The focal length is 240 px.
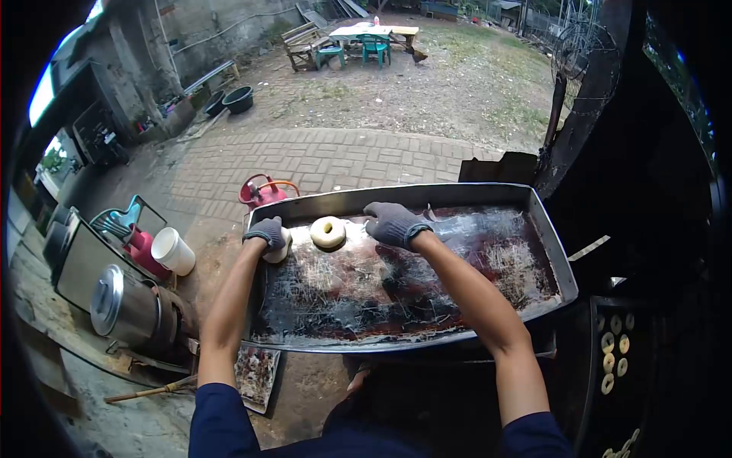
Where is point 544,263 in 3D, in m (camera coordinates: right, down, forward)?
(0.477, 0.078, 0.499)

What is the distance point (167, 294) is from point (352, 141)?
7.190 ft

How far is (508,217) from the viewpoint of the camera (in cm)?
58.3

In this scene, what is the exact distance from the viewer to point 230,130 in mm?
2832

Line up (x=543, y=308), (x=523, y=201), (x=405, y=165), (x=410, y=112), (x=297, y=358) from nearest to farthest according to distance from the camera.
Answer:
(x=543, y=308)
(x=523, y=201)
(x=297, y=358)
(x=405, y=165)
(x=410, y=112)

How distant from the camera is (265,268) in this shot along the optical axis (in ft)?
1.805

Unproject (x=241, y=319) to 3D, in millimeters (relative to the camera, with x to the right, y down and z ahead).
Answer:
(-212, 143, 335)

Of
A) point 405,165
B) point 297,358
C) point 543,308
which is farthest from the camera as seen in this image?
point 405,165

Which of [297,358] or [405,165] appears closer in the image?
[297,358]

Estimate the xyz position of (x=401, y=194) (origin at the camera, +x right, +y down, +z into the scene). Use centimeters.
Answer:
(9.0, -10.6, 61.1)

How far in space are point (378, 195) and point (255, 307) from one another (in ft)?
1.386

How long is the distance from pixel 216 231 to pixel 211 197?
53.1 centimetres

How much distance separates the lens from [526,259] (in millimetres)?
512

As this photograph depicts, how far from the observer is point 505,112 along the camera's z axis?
2.623m

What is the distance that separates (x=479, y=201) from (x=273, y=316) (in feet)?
2.013

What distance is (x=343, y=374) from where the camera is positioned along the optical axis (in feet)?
4.019

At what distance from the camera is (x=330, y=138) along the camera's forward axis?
7.862ft

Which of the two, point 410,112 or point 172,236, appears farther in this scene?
point 410,112

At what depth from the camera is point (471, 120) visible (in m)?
2.522

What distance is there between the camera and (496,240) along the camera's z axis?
0.549m

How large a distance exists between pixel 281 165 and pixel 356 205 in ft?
6.199

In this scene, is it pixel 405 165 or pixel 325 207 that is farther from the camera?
pixel 405 165

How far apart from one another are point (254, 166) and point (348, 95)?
174.0 cm
